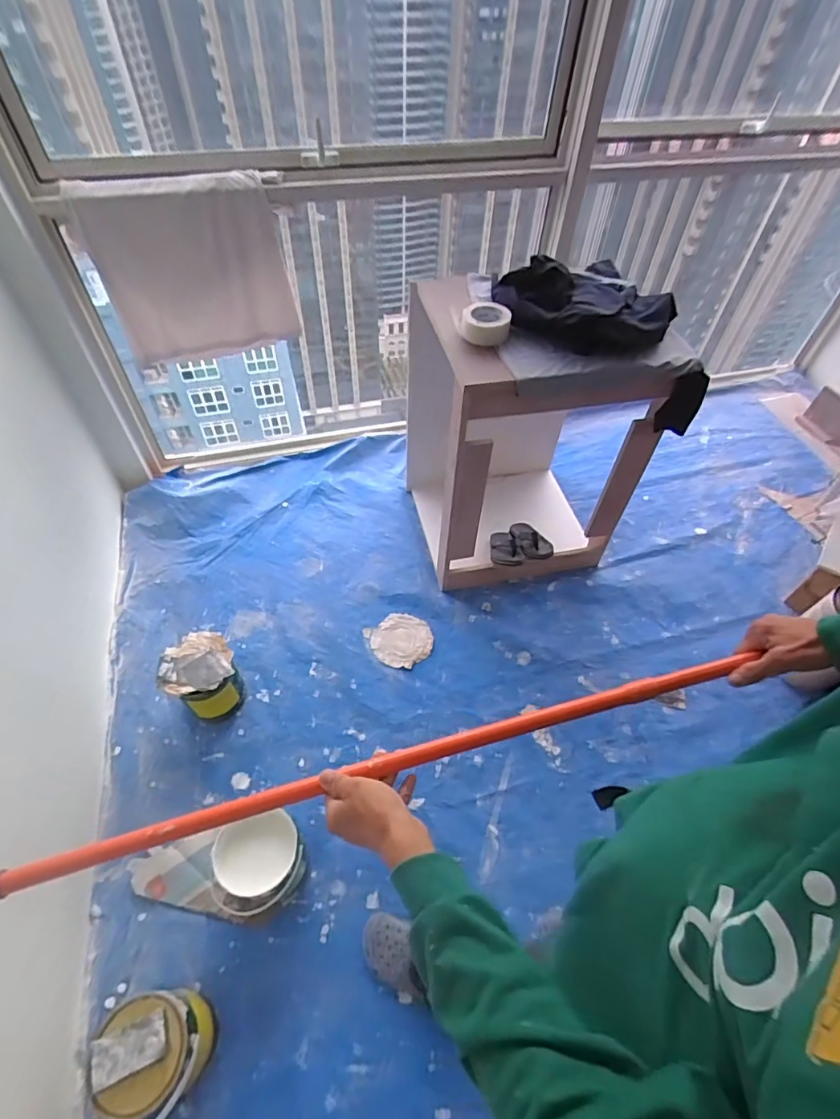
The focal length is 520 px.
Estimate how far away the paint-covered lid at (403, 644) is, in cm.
157.6
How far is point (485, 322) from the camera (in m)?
1.161
